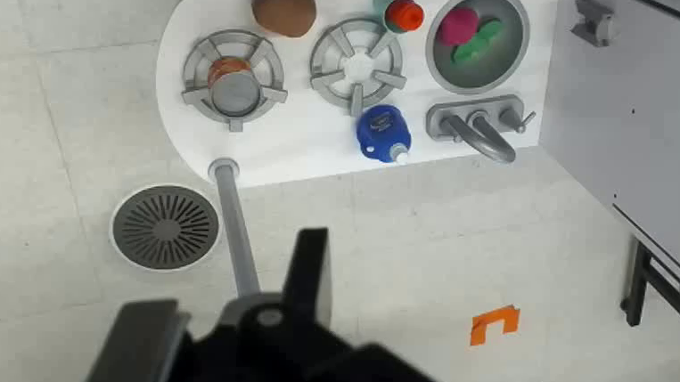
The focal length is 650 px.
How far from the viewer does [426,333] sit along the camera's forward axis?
1.866 metres

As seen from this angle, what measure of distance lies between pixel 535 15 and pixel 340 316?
105.0 centimetres

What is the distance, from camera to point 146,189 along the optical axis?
145.2 centimetres

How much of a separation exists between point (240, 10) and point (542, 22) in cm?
44.1

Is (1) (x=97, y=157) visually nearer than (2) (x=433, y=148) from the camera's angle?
No

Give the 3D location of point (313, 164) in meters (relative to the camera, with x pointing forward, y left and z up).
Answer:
(0.986, 0.039, 0.040)

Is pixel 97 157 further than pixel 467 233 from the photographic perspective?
No

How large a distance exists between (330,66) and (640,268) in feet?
4.711

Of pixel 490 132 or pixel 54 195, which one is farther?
pixel 54 195

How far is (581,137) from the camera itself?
958 millimetres

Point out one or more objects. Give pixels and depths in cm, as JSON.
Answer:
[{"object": "faucet", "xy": [483, 132], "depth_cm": 97.8}, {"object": "sink", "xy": [478, 74], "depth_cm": 98.7}, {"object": "blue jug", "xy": [383, 132], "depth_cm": 95.6}, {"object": "metal can", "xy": [234, 90], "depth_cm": 83.8}, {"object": "brown ball", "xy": [284, 9], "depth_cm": 78.8}, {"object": "bottle", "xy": [407, 16], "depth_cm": 86.3}]

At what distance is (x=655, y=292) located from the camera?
1999 millimetres

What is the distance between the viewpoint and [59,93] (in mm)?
1309

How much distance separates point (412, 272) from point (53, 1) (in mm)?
1040

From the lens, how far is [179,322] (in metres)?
0.112

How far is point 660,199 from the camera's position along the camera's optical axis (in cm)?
80.5

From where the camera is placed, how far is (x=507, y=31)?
96.0 centimetres

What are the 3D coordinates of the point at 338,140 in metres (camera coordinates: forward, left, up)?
(0.974, 0.002, 0.076)
